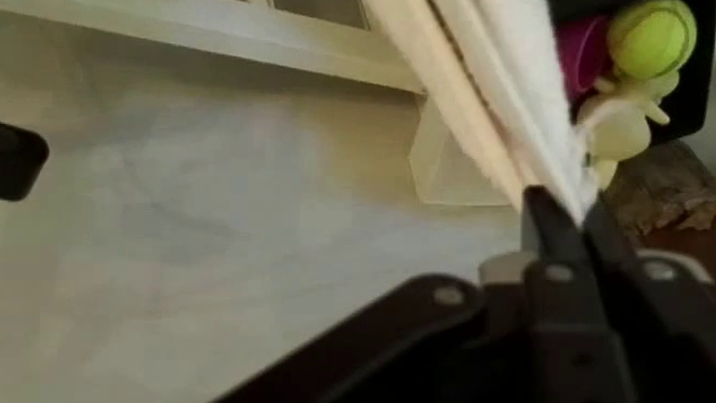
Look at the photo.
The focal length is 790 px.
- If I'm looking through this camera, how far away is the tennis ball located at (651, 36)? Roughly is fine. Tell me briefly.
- Approximately 52 cm.
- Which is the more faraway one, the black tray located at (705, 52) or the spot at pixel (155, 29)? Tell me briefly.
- That would be the spot at pixel (155, 29).
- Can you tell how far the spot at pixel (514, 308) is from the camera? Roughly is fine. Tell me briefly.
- The camera is 13 cm from the spot at pixel (514, 308).
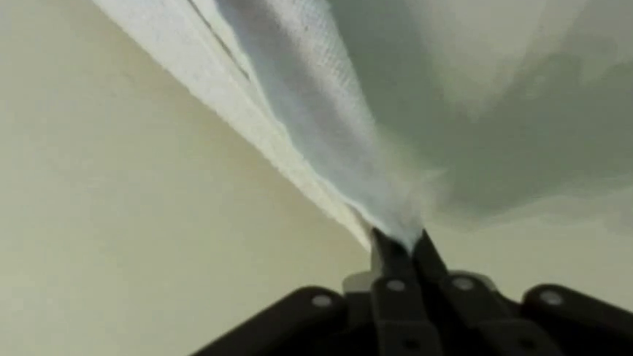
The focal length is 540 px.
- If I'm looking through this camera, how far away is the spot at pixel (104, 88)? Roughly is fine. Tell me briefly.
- Approximately 26 cm.
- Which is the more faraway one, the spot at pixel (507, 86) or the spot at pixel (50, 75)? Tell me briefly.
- That would be the spot at pixel (50, 75).
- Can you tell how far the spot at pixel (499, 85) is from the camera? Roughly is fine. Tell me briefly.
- The camera is 22 cm from the spot at pixel (499, 85).
